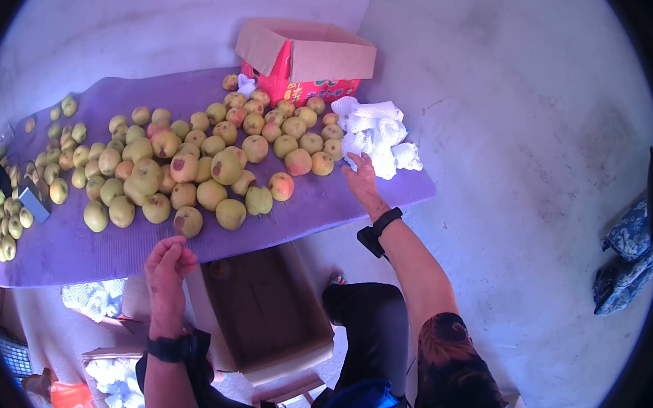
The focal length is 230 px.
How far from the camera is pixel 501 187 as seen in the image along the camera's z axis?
535 millimetres

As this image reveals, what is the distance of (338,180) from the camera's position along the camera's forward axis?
1.969 ft

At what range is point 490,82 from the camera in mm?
473

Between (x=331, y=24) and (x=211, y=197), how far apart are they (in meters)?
0.89

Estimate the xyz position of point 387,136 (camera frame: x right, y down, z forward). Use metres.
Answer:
(0.165, -0.179, 0.580)

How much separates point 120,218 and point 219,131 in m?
0.32

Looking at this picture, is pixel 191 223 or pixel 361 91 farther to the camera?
pixel 361 91

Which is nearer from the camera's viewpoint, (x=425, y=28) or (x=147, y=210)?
(x=147, y=210)

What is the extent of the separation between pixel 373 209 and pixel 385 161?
259 millimetres

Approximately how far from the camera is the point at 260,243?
44.8 cm

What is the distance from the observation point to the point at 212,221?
0.43 m

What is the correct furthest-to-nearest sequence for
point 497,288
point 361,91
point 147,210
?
point 361,91, point 497,288, point 147,210

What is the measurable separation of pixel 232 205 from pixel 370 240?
0.28 m

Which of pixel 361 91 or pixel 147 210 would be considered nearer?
pixel 147 210

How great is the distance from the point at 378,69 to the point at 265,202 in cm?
79.0

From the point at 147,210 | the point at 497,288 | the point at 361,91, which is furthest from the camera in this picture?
the point at 361,91

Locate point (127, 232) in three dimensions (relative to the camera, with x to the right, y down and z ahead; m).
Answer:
(-0.424, 0.065, 0.350)

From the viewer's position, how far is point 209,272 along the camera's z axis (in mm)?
697

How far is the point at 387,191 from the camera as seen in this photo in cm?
64.0

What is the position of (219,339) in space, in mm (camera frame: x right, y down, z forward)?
(-264, 345, 459)

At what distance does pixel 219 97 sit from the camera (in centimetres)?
66.1

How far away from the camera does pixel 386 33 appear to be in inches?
28.92

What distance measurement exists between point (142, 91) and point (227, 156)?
58.9 centimetres
